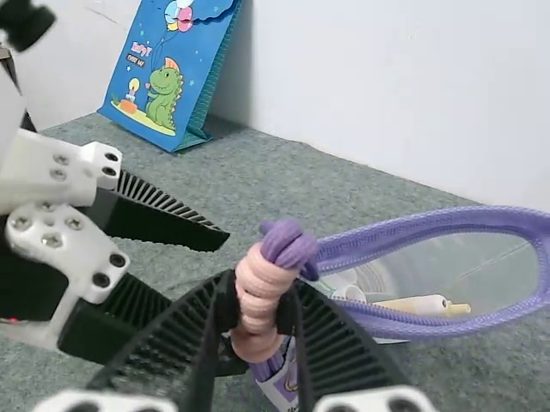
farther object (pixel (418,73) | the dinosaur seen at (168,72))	The dinosaur seen at (168,72).
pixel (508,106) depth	44 cm.
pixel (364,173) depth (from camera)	53 cm.
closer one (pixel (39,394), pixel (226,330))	Pixel (226,330).
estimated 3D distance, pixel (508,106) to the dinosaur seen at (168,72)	45 cm.
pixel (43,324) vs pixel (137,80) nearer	Pixel (43,324).
